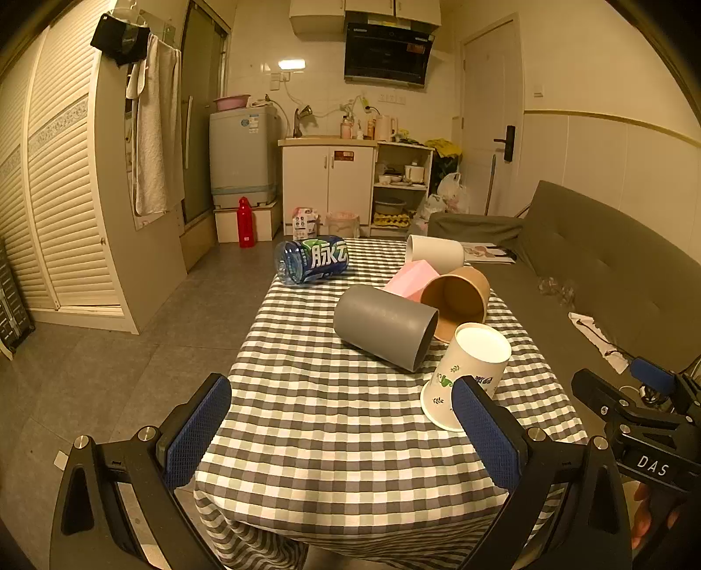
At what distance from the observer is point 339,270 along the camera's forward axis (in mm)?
451

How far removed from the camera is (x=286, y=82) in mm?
1765

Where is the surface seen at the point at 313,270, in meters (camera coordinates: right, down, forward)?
(-0.041, -0.046, 0.415)

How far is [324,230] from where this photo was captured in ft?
6.96

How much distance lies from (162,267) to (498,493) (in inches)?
61.62

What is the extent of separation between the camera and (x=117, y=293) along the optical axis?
2.941ft

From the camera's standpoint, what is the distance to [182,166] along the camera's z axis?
4.063ft

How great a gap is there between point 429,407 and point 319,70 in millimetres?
2596

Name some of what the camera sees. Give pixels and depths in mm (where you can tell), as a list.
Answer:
- grey cup (386, 327): 258 mm
- checked table (333, 421): 220 mm
- brown paper cup (458, 301): 372 mm
- blue water bottle (313, 263)
- pink box (410, 281): 335 mm
- white cup (436, 252): 441 mm

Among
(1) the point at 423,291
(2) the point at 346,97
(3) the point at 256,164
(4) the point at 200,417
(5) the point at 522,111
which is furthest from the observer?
(2) the point at 346,97

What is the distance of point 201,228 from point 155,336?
1003 millimetres

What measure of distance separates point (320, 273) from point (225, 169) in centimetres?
179.6

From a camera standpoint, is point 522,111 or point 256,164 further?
point 256,164

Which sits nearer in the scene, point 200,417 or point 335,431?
point 200,417

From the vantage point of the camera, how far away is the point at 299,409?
0.754 feet

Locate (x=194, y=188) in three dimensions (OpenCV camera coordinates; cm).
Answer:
(-102.4, -78.6, 157.7)

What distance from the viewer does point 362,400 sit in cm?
24.2

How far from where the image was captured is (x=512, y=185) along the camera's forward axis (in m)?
1.34
